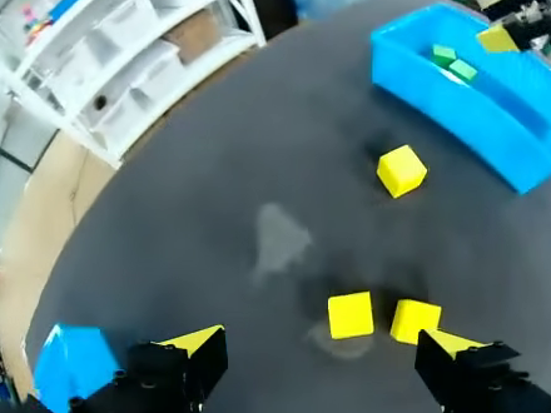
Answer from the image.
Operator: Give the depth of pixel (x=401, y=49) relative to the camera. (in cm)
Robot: approx. 20.1 cm
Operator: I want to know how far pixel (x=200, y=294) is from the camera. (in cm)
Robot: approx. 23.6 cm
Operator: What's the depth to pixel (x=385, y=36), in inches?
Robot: approx. 8.6 in
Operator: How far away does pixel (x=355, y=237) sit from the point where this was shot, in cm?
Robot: approx. 21.8 cm
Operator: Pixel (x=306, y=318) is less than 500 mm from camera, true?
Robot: yes
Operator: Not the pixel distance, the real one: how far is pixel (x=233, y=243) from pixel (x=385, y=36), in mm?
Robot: approx. 261 mm
